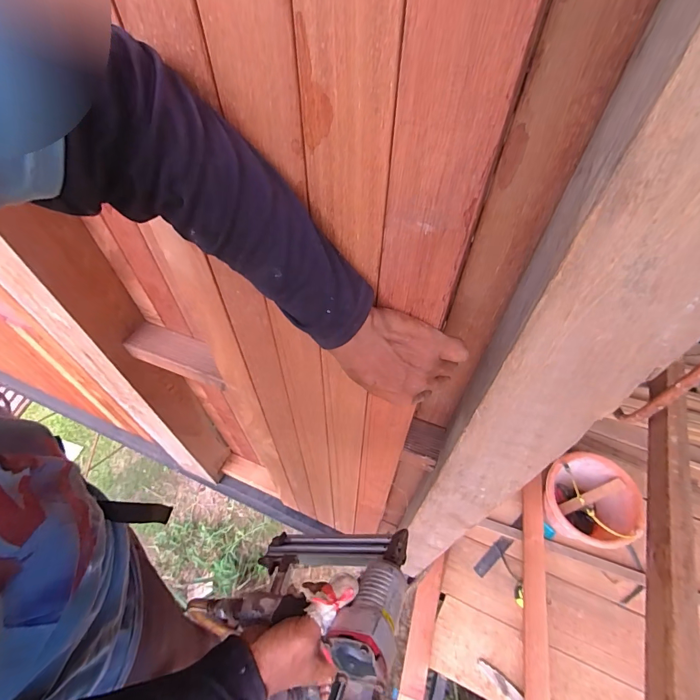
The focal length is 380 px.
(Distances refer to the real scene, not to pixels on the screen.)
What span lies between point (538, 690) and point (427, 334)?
3.880 ft

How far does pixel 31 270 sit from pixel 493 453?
0.695 metres

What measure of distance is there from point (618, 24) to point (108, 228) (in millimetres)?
637

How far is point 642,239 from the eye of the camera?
0.687 ft

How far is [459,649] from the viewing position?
106.2 centimetres

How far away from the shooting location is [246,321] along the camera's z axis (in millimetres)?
490

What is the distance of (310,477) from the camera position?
922mm

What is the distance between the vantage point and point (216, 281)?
1.473ft

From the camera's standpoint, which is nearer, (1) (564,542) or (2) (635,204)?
(2) (635,204)

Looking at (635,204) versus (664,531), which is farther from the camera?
(664,531)

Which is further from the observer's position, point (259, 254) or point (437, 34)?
point (259, 254)

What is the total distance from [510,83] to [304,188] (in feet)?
0.521

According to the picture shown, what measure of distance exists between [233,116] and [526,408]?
0.351 metres

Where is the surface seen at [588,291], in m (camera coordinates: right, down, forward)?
(0.154, -0.038, 0.245)

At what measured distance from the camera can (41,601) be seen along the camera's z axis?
0.291m

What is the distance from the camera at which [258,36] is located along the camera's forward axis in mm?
235

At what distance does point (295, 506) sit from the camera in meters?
1.223

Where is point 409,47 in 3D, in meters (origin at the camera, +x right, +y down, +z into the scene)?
(0.033, -0.167, 0.209)

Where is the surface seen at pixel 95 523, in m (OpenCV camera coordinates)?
(-0.245, 0.167, 0.365)

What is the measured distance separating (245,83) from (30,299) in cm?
62.2

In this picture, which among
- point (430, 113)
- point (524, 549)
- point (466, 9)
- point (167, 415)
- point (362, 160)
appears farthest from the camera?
point (524, 549)

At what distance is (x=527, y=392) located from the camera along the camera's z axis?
0.341 metres

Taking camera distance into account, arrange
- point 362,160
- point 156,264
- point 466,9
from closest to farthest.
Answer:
point 466,9 → point 362,160 → point 156,264
